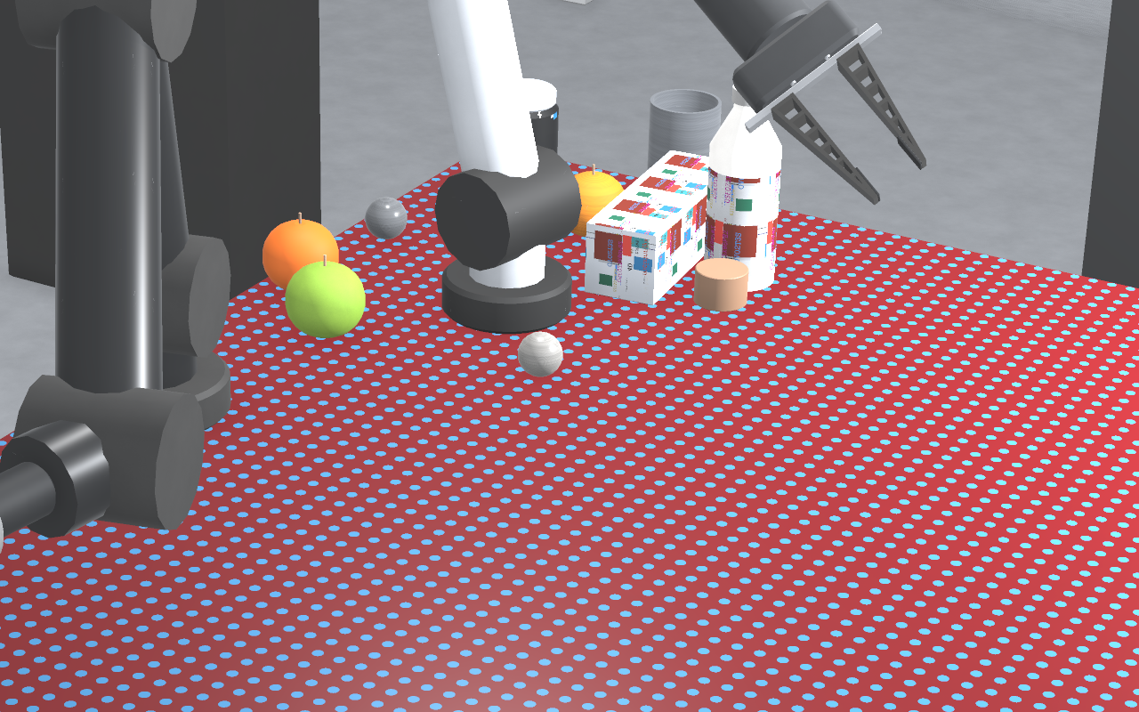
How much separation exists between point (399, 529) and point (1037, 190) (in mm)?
2666

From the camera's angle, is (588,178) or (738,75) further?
(588,178)

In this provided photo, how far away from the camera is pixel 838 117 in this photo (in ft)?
16.326

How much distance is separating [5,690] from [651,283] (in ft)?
2.692

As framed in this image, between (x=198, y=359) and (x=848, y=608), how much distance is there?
0.609 meters

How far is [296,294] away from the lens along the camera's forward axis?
2.497 m

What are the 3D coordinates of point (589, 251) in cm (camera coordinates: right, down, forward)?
(1.8, -9.4, 261.5)

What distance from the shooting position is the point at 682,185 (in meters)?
2.692

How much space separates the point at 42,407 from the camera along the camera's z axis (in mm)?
2025

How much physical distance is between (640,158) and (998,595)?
2680 mm

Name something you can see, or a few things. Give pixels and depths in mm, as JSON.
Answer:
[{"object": "ball", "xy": [540, 354], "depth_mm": 2445}]

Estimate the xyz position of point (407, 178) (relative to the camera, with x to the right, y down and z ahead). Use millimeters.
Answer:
(-262, -286, 4665)

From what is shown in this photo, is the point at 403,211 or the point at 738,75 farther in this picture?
the point at 403,211

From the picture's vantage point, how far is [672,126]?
9.082 ft

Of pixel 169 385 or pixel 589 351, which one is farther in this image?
pixel 589 351

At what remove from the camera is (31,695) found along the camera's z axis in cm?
198.5

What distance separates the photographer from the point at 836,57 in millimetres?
2287

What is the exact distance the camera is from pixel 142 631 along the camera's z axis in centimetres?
206.7
